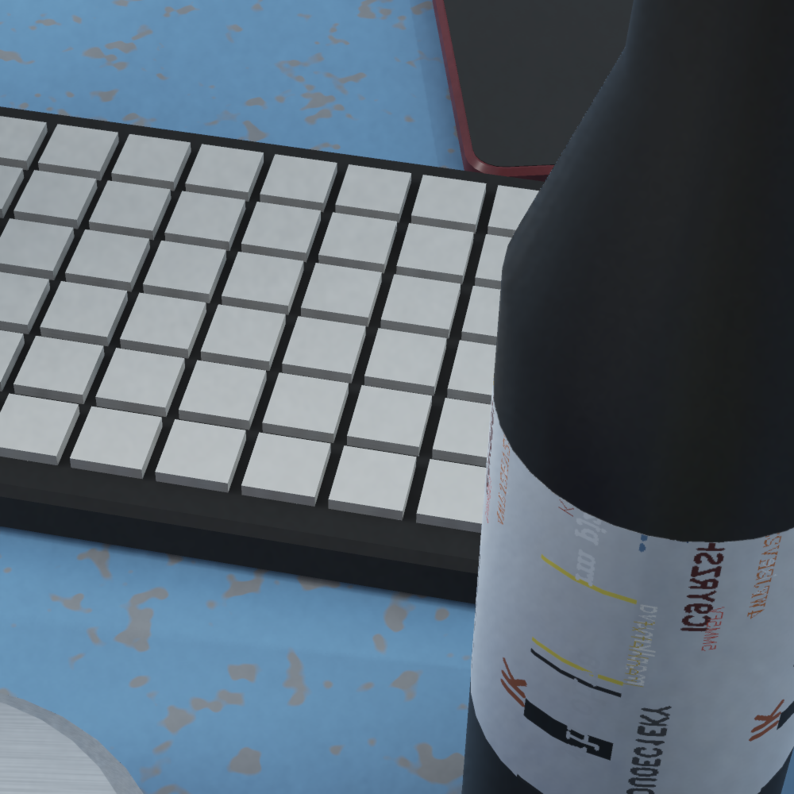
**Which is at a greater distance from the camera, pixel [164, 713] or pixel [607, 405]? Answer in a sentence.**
Of pixel [164, 713] and pixel [607, 405], the more remote from the camera is pixel [164, 713].

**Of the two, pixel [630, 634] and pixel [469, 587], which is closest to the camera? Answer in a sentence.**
Comparing pixel [630, 634] and pixel [469, 587], the smaller distance from the camera belongs to pixel [630, 634].

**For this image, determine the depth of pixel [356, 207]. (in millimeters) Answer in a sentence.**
The depth of pixel [356, 207] is 498 mm.

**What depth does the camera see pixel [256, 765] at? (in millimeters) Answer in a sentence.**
Pixel [256, 765] is at a depth of 403 mm.

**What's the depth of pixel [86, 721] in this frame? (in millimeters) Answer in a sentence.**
Pixel [86, 721] sits 409 mm from the camera.

